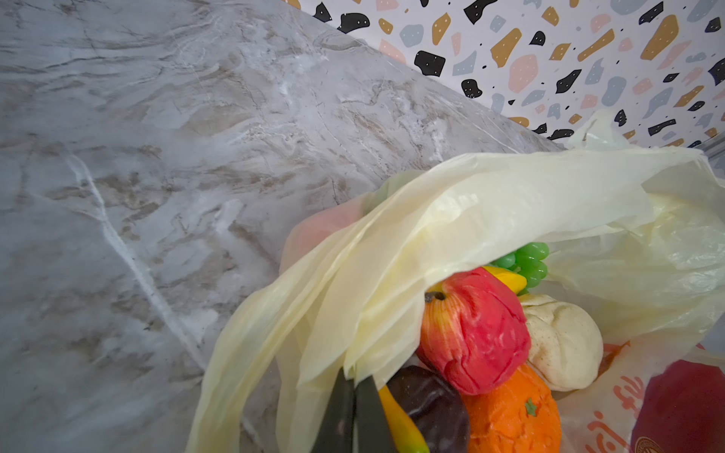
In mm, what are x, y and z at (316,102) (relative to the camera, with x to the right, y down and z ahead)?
(-45, -134, 274)

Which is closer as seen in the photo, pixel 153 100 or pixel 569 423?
pixel 569 423

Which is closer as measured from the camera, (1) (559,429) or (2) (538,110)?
(1) (559,429)

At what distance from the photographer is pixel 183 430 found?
12.2 centimetres

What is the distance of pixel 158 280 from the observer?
0.146 m

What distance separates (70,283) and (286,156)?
154mm

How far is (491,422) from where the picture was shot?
0.450ft

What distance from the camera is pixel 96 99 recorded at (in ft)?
0.590

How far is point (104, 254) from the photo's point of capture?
141 millimetres

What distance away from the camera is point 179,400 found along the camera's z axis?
12.6 cm

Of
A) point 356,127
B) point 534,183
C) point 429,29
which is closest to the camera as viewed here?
point 534,183

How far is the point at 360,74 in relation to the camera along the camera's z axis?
0.339 meters

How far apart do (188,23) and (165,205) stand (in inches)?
7.90

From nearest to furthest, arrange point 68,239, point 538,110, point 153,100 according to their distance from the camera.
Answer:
point 68,239 → point 153,100 → point 538,110

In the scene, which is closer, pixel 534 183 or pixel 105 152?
pixel 534 183

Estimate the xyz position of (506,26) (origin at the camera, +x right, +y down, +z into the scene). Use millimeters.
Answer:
(239, -314, 410)

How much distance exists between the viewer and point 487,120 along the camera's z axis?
1.441 ft

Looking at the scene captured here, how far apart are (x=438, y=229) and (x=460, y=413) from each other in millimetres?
88

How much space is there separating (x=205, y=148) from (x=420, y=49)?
401 millimetres

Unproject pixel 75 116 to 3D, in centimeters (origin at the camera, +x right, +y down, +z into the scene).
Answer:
(-18.7, -7.4, 16.9)

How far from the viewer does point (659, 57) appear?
440 mm

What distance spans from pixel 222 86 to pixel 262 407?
0.244m

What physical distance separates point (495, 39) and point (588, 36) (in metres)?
0.149
